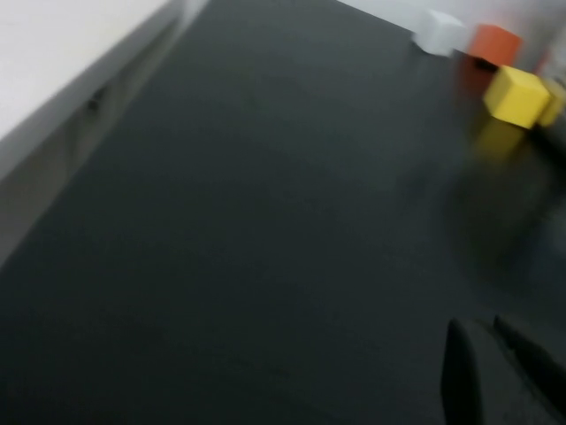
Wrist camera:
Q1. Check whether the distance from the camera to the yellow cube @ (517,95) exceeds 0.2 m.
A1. yes

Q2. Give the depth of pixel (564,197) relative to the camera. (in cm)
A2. Depth: 41.5 cm.

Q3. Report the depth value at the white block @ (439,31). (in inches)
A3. Approximately 22.3 in.

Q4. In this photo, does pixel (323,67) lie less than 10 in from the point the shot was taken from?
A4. no

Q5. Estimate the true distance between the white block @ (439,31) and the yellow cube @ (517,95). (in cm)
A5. approx 12.4 cm

